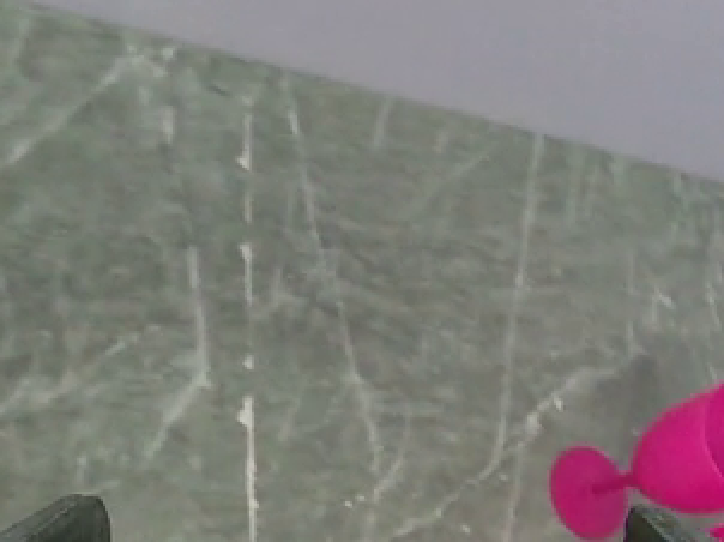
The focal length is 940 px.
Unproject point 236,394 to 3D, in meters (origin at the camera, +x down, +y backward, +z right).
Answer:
(0.083, -0.624, -0.084)

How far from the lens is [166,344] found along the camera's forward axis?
61.8cm

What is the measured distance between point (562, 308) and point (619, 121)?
0.591ft

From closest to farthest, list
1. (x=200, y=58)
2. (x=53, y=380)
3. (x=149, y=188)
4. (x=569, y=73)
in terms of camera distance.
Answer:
1. (x=53, y=380)
2. (x=149, y=188)
3. (x=200, y=58)
4. (x=569, y=73)

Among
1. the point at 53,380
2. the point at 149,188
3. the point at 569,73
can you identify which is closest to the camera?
the point at 53,380

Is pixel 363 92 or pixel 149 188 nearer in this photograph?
pixel 149 188

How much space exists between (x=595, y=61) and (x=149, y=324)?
40.6 cm

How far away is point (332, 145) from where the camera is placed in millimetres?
747

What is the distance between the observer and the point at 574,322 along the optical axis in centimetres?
78.3

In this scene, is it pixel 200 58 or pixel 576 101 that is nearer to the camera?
pixel 200 58

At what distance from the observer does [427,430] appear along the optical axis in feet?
2.223

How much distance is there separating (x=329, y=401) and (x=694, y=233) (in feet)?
1.427

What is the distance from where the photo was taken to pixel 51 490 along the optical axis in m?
0.546

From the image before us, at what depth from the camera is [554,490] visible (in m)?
0.704

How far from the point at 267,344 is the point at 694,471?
0.293 metres

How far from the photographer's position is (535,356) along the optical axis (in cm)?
75.0

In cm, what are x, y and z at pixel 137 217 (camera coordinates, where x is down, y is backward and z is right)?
(-3.5, -64.7, -15.2)

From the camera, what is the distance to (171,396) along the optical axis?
23.77 inches

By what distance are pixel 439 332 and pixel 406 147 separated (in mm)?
159

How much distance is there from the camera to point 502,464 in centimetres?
69.3

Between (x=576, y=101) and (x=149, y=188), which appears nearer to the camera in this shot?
(x=149, y=188)

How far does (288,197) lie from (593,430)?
0.303 m

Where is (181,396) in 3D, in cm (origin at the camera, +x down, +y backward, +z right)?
(8.2, -60.6, -11.8)
